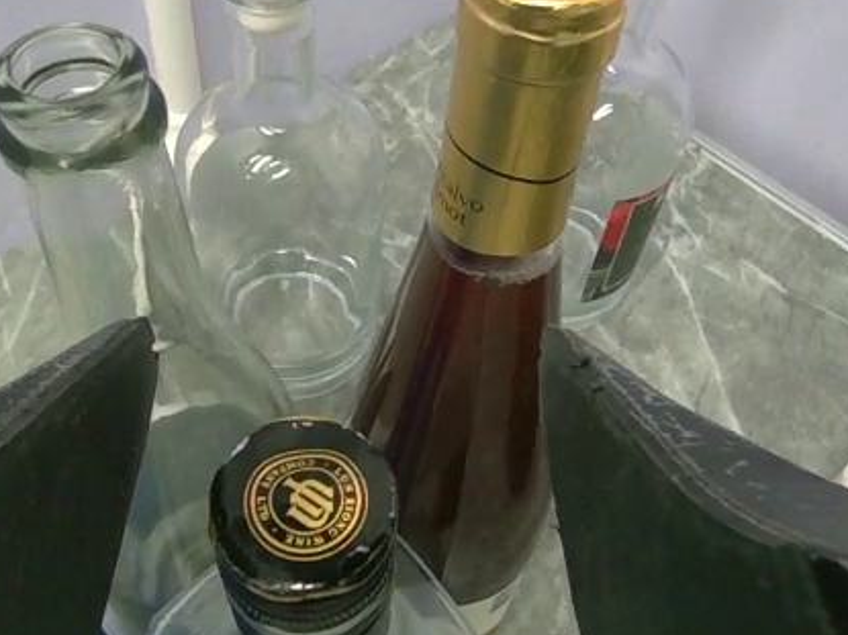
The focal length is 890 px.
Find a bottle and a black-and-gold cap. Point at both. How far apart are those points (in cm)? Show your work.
Bottle: pixel (315, 633), depth ≈ 13.7 cm
Black-and-gold cap: pixel (303, 489), depth ≈ 13.1 cm
Difference in the image plane ≈ 2.4 cm
Depth difference = 13.7 - 13.1 = 0.6 cm
Distance = √(difference in the image plane² + depth difference²) = √(2.4² + 0.6²) = 2.5 cm
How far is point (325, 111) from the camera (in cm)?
36.9
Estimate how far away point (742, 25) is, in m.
0.580
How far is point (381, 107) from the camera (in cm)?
60.7
